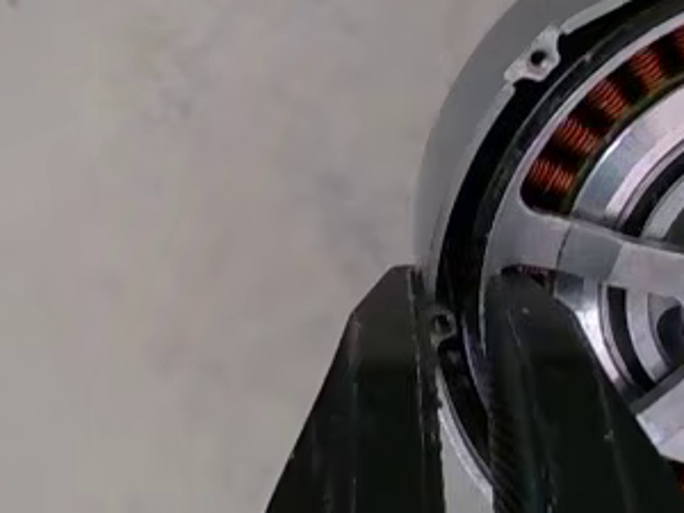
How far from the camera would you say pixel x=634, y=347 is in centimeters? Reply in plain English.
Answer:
The camera depth at pixel x=634, y=347 is 10.2cm.
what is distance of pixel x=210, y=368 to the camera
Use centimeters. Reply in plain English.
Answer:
Along the camera's viewing axis, pixel x=210, y=368 is 17.7cm out.
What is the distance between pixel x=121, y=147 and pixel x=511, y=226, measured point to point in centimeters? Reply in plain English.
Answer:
Straight-line distance, pixel x=121, y=147 to pixel x=511, y=226: 11.8cm.
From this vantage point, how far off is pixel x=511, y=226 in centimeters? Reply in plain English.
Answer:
In camera coordinates, pixel x=511, y=226 has a depth of 9.3cm.
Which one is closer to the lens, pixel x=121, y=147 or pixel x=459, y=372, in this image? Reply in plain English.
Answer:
Of pixel x=121, y=147 and pixel x=459, y=372, the lower depth value goes to pixel x=459, y=372.
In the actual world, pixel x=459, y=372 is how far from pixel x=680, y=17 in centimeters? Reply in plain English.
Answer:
The actual distance between pixel x=459, y=372 and pixel x=680, y=17 is close to 4.3cm.
